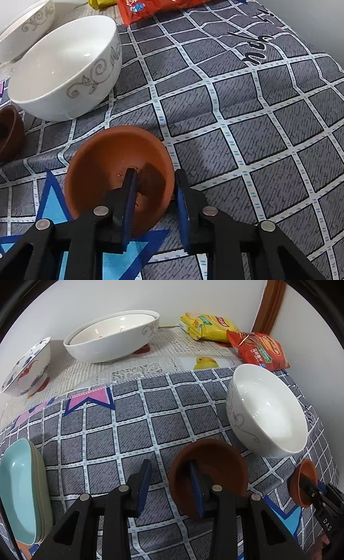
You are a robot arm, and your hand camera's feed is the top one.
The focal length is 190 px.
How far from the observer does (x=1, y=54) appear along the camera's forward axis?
22.8cm

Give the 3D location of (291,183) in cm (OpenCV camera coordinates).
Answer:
(8.3, 3.1, 11.3)

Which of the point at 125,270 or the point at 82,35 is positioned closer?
the point at 125,270

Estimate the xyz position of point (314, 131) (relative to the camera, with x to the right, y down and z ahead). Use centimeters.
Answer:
(11.6, -0.5, 12.5)

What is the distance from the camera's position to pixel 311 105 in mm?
135

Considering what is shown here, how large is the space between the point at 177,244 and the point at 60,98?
0.415 feet

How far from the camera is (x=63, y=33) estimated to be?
169 millimetres

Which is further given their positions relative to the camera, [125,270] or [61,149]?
[61,149]

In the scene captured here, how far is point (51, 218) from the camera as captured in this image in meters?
0.125

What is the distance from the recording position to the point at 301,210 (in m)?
0.102

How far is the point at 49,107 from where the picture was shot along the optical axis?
0.401 feet

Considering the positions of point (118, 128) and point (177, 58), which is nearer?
point (118, 128)

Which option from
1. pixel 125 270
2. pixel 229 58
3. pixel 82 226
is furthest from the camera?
pixel 229 58

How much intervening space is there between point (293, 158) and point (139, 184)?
11.1 centimetres

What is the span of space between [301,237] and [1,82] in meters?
0.453

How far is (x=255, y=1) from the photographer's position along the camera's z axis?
231 millimetres

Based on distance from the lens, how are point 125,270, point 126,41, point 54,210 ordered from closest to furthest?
point 125,270, point 54,210, point 126,41

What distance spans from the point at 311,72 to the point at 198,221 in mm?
179

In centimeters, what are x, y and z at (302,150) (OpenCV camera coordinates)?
(10.0, 1.0, 12.1)

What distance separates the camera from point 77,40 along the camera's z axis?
176 millimetres

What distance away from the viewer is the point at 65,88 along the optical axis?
0.114 m

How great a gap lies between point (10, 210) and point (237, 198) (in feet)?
0.663

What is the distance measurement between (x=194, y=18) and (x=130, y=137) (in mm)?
202
